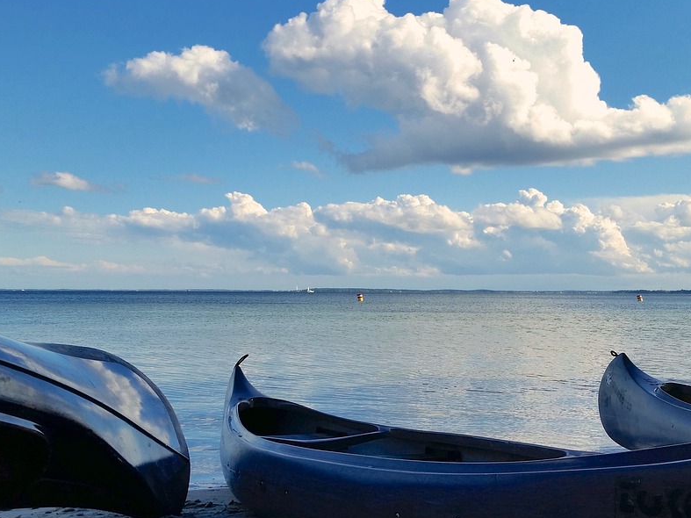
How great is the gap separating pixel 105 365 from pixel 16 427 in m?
1.17

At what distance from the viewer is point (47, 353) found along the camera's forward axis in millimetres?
4565

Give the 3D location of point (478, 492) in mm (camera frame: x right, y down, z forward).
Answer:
(772, 1354, 4159)

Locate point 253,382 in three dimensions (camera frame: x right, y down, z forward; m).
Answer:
(-2.25, 3.02, 17.67)

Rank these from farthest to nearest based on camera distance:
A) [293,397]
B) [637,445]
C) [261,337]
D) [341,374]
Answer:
[261,337]
[341,374]
[293,397]
[637,445]

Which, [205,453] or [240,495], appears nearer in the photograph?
[240,495]

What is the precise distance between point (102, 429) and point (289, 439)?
2.07m

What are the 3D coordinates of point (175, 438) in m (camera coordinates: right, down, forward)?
(-1.24, 1.31, 5.25)

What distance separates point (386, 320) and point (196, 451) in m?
42.8

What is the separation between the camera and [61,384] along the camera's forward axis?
4.27m

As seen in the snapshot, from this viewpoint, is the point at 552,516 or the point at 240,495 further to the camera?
the point at 240,495

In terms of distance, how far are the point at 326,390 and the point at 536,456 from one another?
35.8 feet

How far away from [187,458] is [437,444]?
2.19 meters

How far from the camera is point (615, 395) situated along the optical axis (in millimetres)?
9703

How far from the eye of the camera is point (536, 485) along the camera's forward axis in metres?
3.95

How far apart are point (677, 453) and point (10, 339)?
3.84 metres

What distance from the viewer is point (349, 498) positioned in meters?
4.91

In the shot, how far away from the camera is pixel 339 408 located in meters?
13.7

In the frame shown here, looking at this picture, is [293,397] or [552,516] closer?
[552,516]

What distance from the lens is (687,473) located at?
3.56 m

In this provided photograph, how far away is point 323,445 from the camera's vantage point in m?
5.93

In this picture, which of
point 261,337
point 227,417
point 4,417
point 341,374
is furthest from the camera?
point 261,337

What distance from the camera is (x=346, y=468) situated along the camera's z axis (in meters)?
5.03
